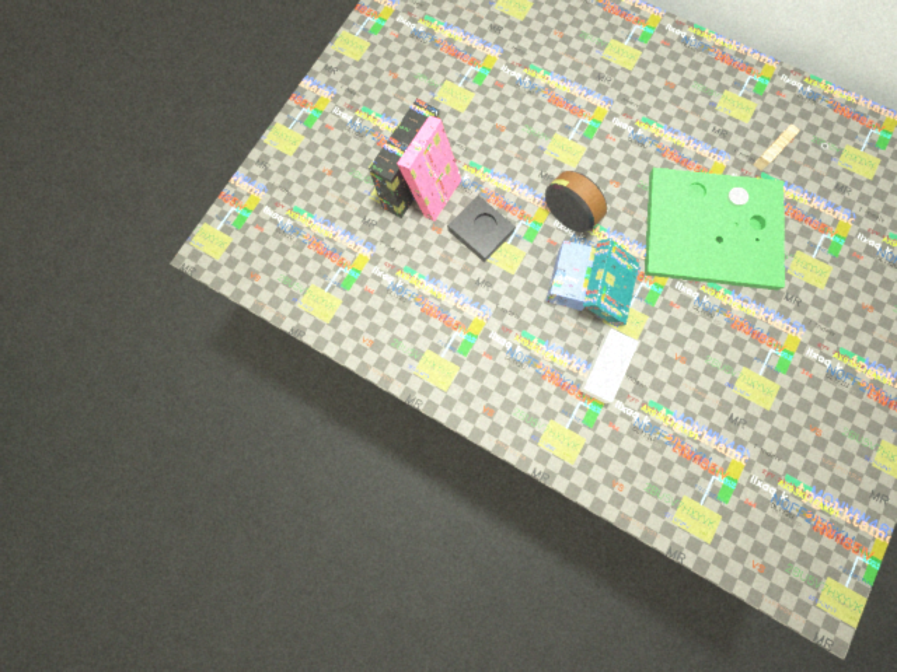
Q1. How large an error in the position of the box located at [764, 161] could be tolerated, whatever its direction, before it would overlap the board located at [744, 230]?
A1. 2.2 centimeters.

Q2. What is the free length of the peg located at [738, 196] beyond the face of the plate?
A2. 0.6 centimeters.

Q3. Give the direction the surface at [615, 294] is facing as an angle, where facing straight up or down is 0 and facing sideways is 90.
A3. 41°.

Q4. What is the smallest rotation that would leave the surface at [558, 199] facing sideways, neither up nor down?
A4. 0°.

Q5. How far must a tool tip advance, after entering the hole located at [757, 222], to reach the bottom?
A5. 1.2 centimeters.

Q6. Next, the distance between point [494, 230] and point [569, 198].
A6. 11.5 centimeters.

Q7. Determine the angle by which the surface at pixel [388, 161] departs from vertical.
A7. 90°.

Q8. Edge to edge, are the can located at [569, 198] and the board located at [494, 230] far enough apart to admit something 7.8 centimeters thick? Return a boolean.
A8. False

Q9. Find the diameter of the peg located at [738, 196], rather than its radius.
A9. 2.6 centimeters.

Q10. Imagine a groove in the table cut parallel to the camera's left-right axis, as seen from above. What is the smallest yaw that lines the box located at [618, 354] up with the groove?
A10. 63°.

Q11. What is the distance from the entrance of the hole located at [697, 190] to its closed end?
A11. 0.5 centimeters.

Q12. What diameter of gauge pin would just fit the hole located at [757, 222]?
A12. 2.3 centimeters.

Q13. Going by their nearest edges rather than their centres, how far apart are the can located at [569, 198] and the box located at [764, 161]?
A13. 25.4 centimeters.

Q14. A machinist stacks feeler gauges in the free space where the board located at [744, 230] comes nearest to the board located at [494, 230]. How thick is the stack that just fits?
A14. 18.9 centimeters.

